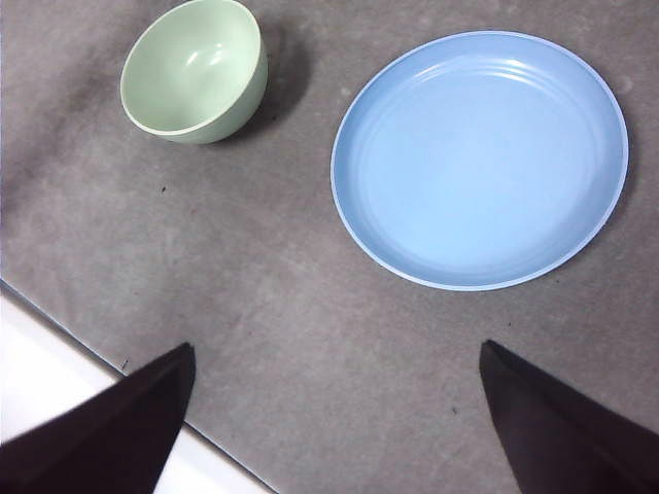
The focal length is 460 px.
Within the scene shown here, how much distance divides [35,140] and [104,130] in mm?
92

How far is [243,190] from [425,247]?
0.169 metres

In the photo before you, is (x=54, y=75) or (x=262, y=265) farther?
(x=54, y=75)

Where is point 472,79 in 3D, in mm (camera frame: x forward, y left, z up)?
(370, -107, 132)

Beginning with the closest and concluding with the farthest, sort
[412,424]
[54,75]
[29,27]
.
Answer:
[412,424] < [54,75] < [29,27]

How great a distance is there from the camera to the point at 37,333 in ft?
1.397

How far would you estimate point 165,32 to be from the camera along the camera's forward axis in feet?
1.434

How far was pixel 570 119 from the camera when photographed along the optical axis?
33.3 cm

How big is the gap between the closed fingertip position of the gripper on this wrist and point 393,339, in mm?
214

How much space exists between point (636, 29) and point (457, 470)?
1.123 ft

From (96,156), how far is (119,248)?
113 mm

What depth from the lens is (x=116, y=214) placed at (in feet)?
1.444

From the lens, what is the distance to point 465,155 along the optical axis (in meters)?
0.352

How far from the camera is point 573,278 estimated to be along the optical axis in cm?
30.8

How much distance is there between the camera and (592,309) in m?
0.299

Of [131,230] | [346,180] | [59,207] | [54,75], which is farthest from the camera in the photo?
[54,75]

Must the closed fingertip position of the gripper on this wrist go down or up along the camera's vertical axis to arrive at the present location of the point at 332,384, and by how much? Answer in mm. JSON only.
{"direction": "down", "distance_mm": 70}

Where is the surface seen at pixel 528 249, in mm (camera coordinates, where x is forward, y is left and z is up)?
(315, -129, -3)

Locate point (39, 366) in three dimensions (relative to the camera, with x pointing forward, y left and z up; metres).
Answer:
(0.414, 0.265, -0.108)

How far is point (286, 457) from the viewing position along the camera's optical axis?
12.86 inches

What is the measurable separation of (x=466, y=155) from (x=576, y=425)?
0.965ft

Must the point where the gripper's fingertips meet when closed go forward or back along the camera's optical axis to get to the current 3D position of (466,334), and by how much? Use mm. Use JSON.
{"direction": "forward", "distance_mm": 193}

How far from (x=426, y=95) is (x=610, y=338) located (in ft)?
0.728

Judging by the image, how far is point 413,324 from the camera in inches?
12.96

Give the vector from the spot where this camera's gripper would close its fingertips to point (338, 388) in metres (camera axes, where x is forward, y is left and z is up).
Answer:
(0.207, 0.001, -0.072)

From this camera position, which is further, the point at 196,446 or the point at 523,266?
the point at 196,446

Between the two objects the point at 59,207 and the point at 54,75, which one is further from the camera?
the point at 54,75
